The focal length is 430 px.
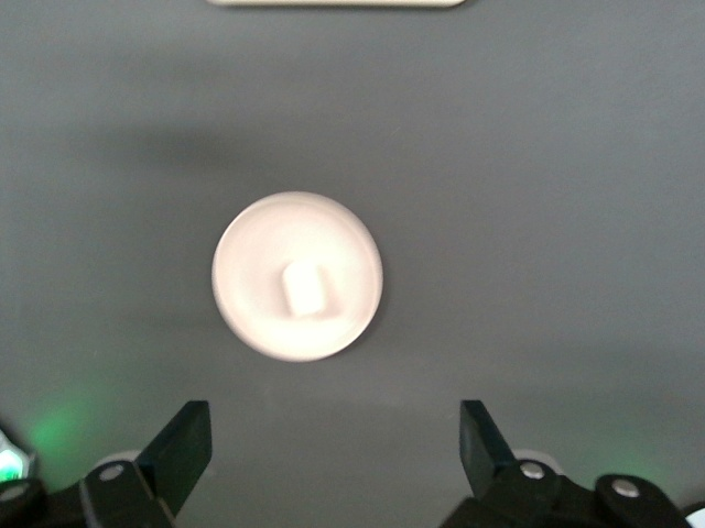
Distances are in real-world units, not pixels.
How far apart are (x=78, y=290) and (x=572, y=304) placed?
0.619 m

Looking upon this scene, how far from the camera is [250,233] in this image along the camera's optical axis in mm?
501

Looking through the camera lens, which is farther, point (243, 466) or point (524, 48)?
point (243, 466)

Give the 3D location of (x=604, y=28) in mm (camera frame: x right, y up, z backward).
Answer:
(256, 245, -434)

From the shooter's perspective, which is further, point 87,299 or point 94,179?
point 87,299

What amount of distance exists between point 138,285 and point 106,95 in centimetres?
23.1

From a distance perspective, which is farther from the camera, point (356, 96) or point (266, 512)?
point (266, 512)

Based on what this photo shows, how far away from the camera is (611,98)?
447 millimetres

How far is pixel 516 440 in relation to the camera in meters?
0.540

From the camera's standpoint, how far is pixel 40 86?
0.501 metres

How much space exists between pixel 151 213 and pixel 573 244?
502 millimetres

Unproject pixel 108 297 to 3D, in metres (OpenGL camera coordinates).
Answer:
(-0.321, -0.042, -0.551)

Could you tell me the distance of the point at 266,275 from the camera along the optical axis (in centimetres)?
51.5

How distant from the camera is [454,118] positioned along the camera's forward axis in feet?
1.530

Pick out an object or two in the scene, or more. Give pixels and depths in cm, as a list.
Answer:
- plate (253, 296): 51.9 cm
- bun (301, 287): 47.8 cm

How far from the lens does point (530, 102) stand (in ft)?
1.495

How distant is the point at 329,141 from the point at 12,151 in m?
0.396

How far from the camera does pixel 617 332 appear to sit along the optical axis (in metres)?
0.500
